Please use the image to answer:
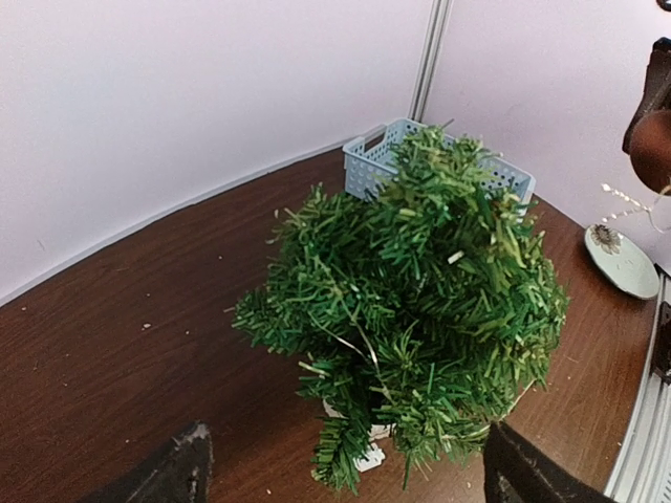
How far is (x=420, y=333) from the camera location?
163 mm

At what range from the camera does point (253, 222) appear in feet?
1.698

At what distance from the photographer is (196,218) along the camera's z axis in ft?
1.675

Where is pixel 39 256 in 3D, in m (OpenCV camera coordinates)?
(-0.460, -0.010, 0.393)

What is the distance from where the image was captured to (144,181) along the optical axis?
0.476 meters

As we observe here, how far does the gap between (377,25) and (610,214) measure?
64.1cm

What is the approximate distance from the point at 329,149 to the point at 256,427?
57.1cm

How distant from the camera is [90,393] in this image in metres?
0.301

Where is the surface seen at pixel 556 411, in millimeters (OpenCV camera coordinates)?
(256, 180, 350)

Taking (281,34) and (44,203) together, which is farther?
(281,34)

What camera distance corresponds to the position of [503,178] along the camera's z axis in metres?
0.603

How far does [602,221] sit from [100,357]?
0.938 m

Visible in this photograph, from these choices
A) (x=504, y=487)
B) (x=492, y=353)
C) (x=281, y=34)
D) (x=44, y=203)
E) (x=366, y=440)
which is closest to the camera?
(x=504, y=487)

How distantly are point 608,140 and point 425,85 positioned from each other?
46.8 cm

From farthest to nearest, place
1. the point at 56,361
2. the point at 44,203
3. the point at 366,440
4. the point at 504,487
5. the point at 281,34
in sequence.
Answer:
the point at 281,34
the point at 44,203
the point at 56,361
the point at 366,440
the point at 504,487

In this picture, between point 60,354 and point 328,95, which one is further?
point 328,95

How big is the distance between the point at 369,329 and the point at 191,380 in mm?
264

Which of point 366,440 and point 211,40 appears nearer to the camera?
point 366,440

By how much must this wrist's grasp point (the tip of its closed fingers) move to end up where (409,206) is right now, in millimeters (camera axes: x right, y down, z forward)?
(23, -74, 34)

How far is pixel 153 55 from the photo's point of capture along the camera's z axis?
0.370 meters

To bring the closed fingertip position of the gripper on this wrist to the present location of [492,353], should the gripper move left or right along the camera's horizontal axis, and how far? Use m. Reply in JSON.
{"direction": "right", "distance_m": 0.063}

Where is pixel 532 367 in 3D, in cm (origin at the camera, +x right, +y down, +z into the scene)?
(8.6, 4.8, 14.2)

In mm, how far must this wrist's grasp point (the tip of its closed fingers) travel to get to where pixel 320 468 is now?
94

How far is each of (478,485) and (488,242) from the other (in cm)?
29.3

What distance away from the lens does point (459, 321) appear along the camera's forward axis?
15.0cm

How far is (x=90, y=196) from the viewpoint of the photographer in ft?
1.370

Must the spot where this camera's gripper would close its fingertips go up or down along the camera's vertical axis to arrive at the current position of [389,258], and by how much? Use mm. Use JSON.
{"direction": "up", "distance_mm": 55}
